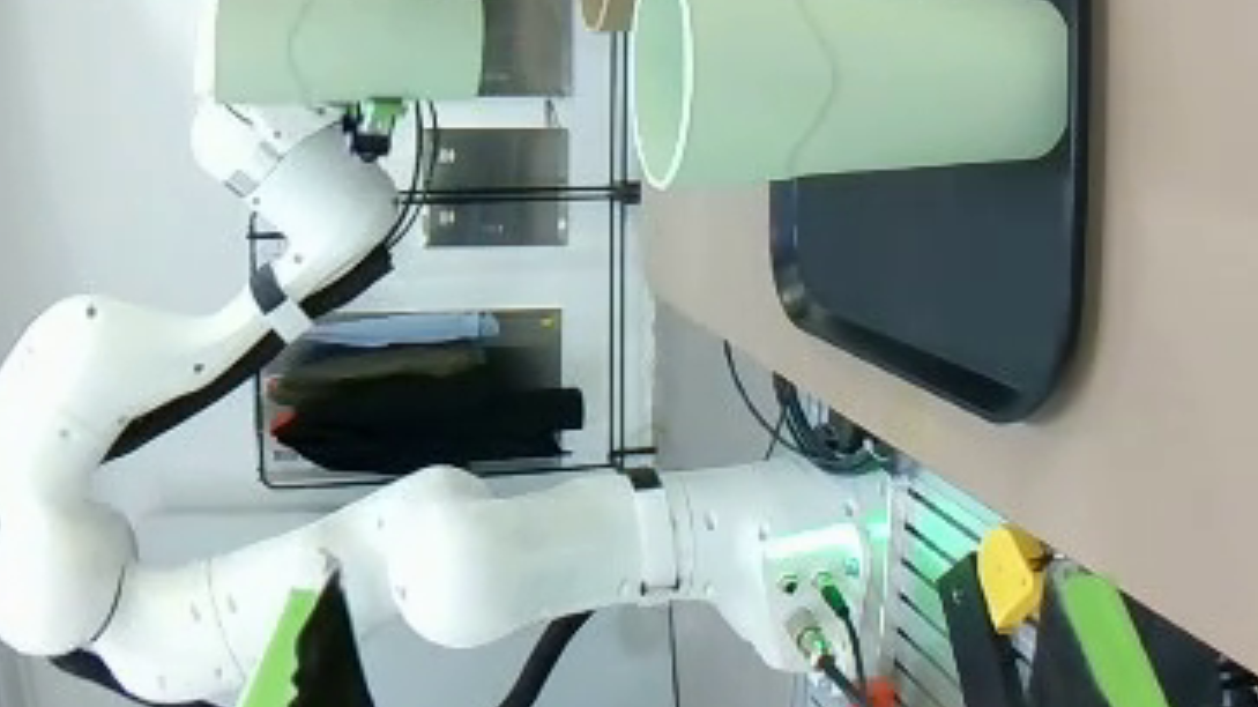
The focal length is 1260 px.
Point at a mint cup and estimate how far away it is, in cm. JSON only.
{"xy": [778, 71], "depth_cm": 42.4}
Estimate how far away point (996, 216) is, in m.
0.526
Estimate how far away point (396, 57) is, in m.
0.750
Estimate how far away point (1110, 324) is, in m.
0.453
